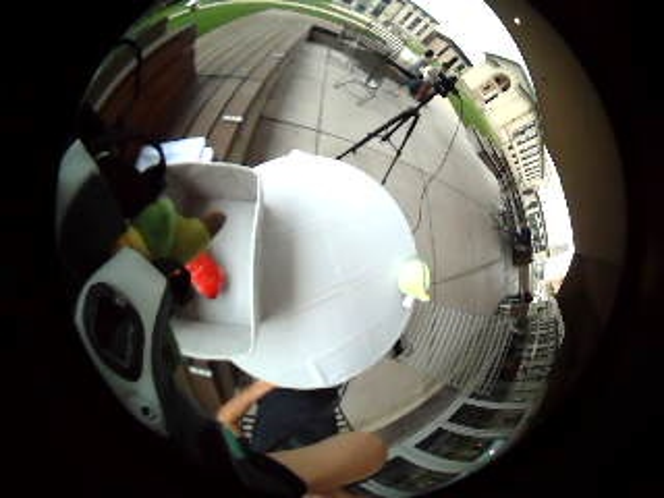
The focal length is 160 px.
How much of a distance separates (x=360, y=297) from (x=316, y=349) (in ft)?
0.718

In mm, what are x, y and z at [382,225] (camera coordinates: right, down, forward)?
(165, -53, 552)

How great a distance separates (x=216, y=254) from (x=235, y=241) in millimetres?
62

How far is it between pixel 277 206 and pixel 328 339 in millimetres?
434

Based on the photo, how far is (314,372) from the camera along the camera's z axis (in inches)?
15.95

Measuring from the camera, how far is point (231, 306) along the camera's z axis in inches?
13.31

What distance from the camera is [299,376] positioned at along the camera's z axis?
1.273 feet

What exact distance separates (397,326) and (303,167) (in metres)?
0.677

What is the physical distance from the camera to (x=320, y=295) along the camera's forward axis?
448 mm

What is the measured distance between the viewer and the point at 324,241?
1.538ft

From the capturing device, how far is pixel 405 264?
56.5 cm

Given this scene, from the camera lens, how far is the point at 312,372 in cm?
40.3

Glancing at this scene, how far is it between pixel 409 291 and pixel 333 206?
1.317 feet

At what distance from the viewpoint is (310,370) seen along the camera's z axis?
0.402 meters

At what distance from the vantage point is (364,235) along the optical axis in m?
0.520

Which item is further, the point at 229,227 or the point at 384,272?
the point at 384,272

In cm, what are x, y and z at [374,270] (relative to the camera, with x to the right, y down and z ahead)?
(13.0, 10.8, 53.1)

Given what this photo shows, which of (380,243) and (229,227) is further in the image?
(380,243)

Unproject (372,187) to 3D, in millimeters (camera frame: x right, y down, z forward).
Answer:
(126, -187, 538)

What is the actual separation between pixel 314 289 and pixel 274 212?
0.814 ft
